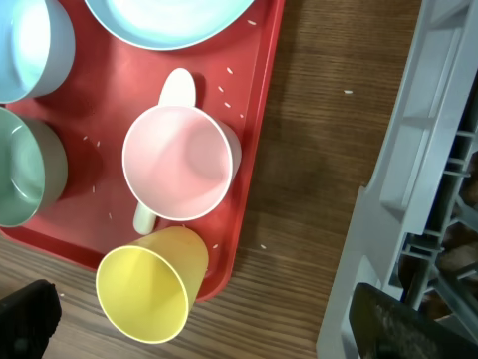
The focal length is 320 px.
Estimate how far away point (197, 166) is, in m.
0.291
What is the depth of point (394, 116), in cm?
20.1
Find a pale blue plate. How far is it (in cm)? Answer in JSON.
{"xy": [162, 25], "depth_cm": 27.7}
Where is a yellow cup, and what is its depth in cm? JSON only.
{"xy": [151, 270], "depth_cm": 29.6}
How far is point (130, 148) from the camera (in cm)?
21.8
